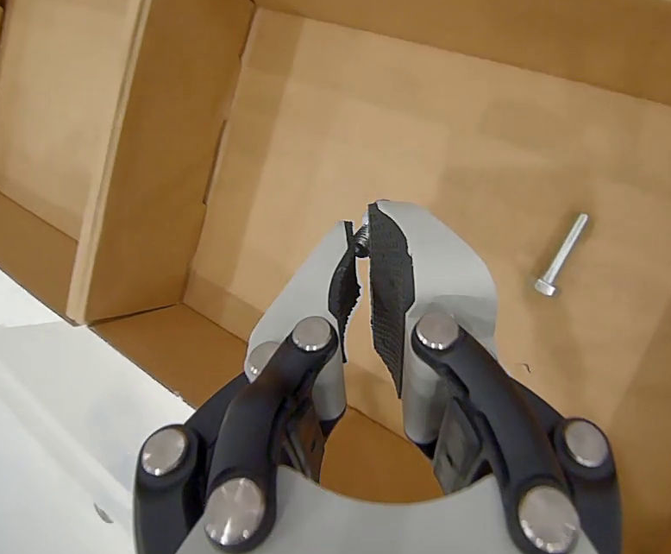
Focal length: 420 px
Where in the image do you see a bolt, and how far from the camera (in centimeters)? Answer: (x=560, y=255), 17.3cm
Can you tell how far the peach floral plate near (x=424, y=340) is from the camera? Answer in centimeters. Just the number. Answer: No peach floral plate in this image.
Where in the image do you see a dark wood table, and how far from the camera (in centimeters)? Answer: Not visible.
